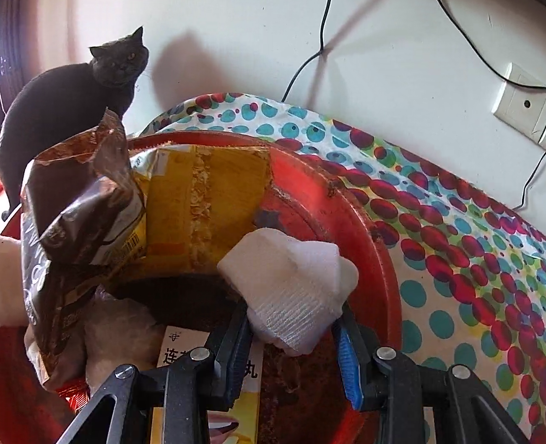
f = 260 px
Between the point at x=230, y=172 and the point at x=70, y=261, which is nearer the lens? -> point at x=70, y=261
From this vantage point, how far off is the point at x=397, y=204, in inches? Leave out the unit. -> 9.8
Check: the point at x=215, y=253 nearer than 9.7in to camera? True or false? -> True
how much further is the point at x=145, y=64 than the point at x=386, y=51 from the cam
Measure in inches. Leave out the unit. -> 6.4
Range to the point at x=229, y=374, in inches? Leave out the unit. -> 2.8
